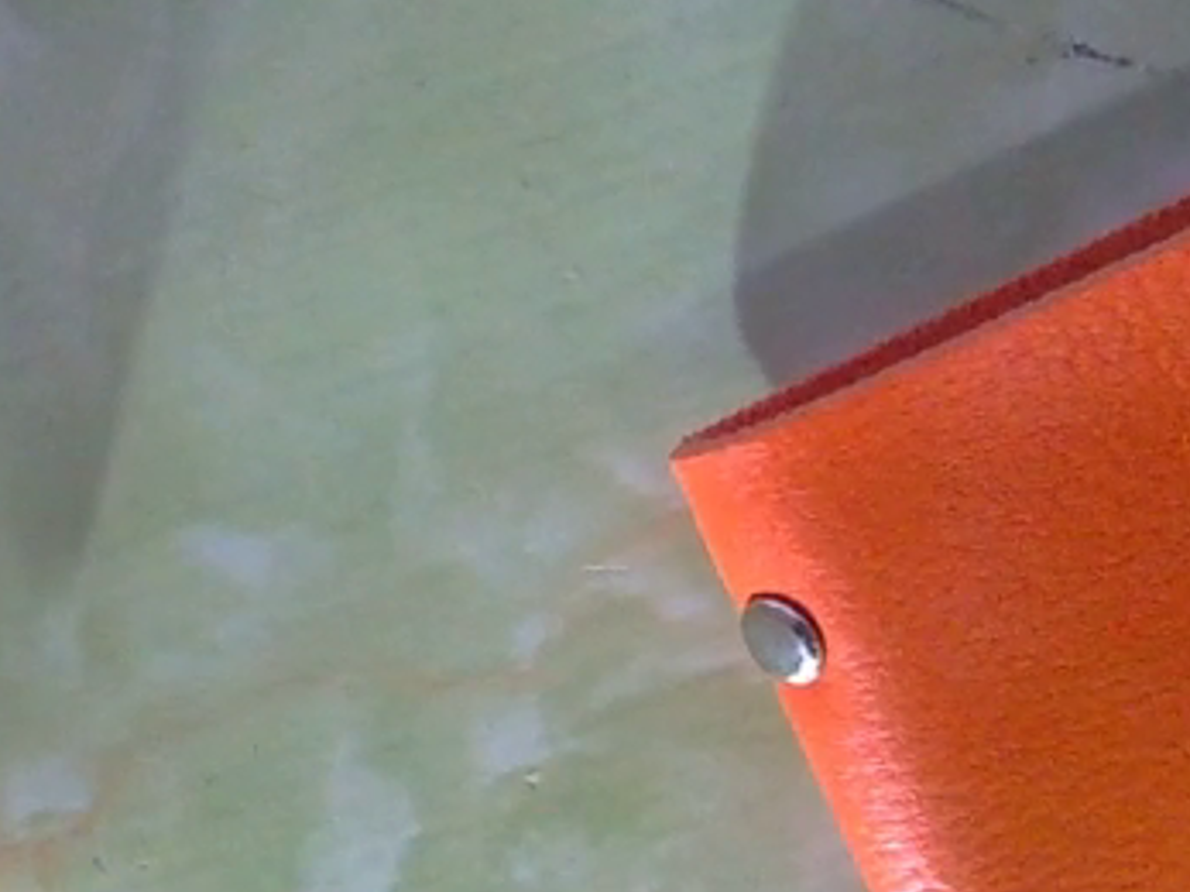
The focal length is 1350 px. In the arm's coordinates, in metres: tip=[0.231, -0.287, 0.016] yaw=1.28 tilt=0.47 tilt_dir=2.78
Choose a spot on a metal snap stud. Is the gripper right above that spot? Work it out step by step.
Metal snap stud: at (783, 639)
Going straight down, the gripper lands at: (627, 766)
Error right in the image ≈ 0.010 m
Error up in the image ≈ 0.012 m
Image right, in the arm's axes = (cos(yaw), sin(yaw)) = (cos(1.28), sin(1.28)) = (0.287, 0.958)
Image up, in the arm's axes = (-sin(yaw), cos(yaw)) = (-0.958, 0.287)
Move = error right * image right + error up * image up = 0.010 * (0.287, 0.958) + 0.012 * (-0.958, 0.287) = (-0.009, 0.013) m
Goal = tip + move = (0.231, -0.287) + (-0.009, 0.013) = (0.222, -0.274) m
Length of the move = sqrt((-0.009)^2 + 0.013^2) = 0.016 m
Lined up (within 0.02 m)? 0.016 < 0.02, so yes
